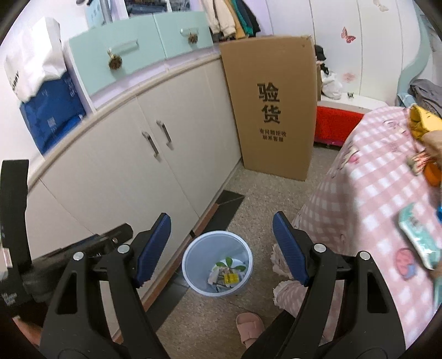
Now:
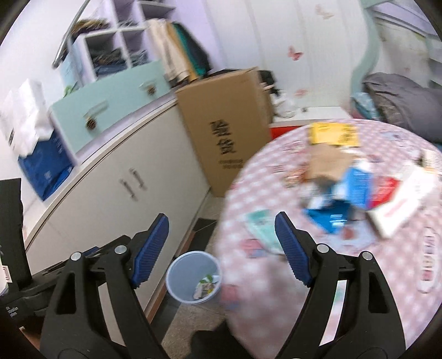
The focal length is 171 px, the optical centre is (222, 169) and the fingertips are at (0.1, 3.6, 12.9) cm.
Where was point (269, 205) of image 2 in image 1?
[407, 195]
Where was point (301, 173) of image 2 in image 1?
[426, 159]
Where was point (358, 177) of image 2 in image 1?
out of view
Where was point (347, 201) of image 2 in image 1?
out of view
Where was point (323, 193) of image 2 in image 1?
out of view
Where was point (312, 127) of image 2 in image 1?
[412, 109]
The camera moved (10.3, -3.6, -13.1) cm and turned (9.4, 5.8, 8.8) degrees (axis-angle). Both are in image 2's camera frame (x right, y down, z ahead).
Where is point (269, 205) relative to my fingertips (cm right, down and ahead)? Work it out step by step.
Same point in image 1: (407, 195)
Lens distortion: too large to triangulate
Estimated depth ≈ 23.1 cm
Right of the camera ≈ 6.7 cm
Down from the camera ≈ 5.0 cm
Offset = (right, down, depth) - fingertips = (6.7, 5.0, 23.1) - (0.1, 3.6, 12.9) = (6.6, 1.4, 10.2) cm
Would the fingertips close on that exact spot? no
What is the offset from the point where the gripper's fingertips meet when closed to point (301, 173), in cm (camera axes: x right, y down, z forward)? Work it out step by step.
Same point in image 1: (426, 159)
Lens distortion: too large to triangulate
Estimated depth ≈ 24.7 cm
Right of the camera ≈ 12.5 cm
Down from the camera ≈ 0.6 cm
Offset = (right, down, depth) - fingertips = (12.5, 0.6, 24.7) - (0.1, 3.6, 12.9) = (12.4, -3.0, 11.8) cm
Would the fingertips close on that exact spot? no
